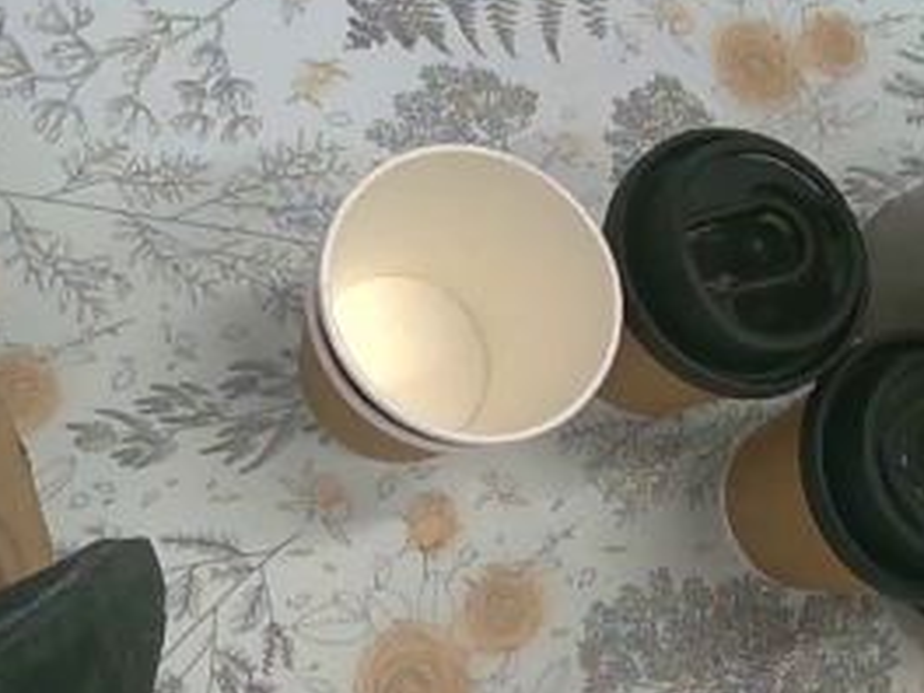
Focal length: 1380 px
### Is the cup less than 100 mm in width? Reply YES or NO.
YES.

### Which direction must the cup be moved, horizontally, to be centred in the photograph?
Left.

